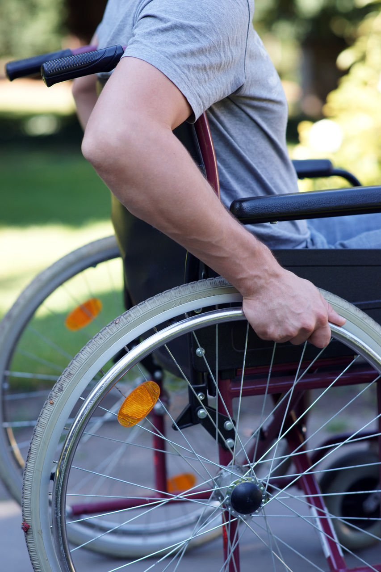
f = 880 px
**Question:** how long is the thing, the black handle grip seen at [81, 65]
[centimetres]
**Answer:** Looks like 10.6 centimetres.

